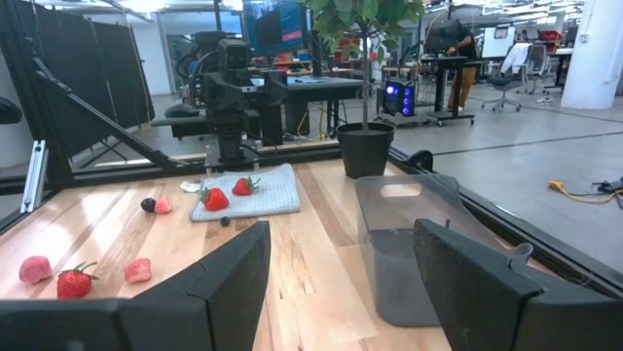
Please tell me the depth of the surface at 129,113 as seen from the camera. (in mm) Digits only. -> 4136
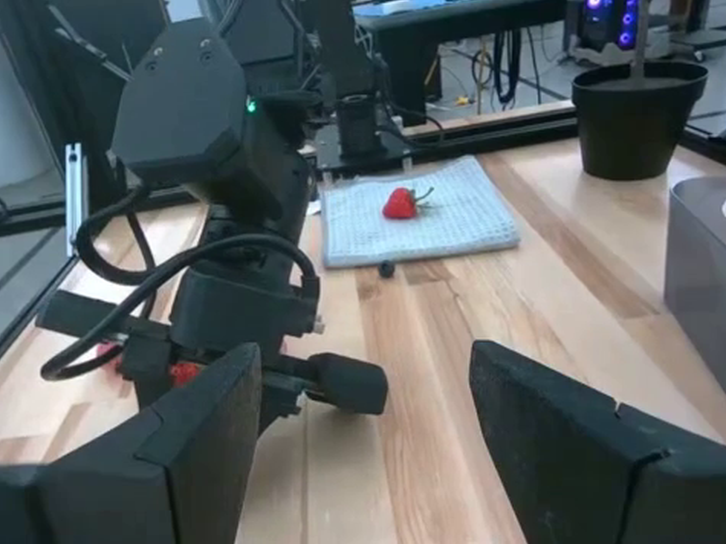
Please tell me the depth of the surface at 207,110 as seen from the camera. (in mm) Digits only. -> 211
